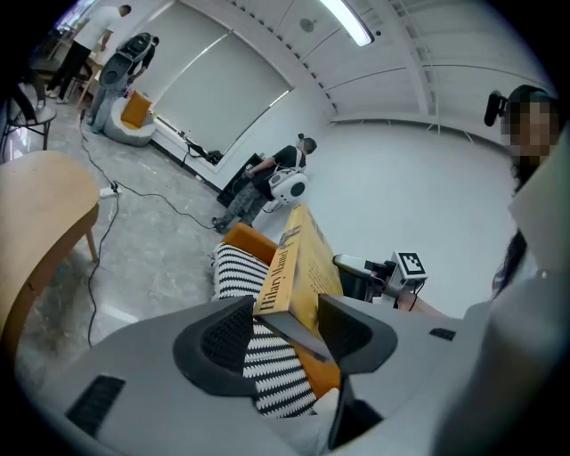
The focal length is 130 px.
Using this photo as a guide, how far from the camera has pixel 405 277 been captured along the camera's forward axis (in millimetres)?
172

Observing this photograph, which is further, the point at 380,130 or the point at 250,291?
the point at 380,130

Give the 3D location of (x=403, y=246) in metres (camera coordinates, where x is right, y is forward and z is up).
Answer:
(0.761, 0.715, -0.092)

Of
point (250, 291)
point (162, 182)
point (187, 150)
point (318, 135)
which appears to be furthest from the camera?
point (318, 135)

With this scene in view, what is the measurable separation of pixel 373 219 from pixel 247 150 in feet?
7.387

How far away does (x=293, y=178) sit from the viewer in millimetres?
1335

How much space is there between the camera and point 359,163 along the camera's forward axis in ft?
4.387

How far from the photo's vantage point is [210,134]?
1884mm

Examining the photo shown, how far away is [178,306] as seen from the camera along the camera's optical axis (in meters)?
0.662

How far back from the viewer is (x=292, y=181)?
1337mm

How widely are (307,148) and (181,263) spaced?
5.722 feet

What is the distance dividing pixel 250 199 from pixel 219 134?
5.113 feet

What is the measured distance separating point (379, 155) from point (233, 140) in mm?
2278

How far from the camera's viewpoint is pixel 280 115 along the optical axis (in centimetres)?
197.1

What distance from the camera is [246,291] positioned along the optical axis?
0.754 metres

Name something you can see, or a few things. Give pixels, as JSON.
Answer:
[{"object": "book", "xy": [298, 263]}]

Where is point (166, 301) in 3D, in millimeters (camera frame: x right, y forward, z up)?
(-724, 618, -424)

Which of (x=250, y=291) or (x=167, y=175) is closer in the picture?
(x=250, y=291)
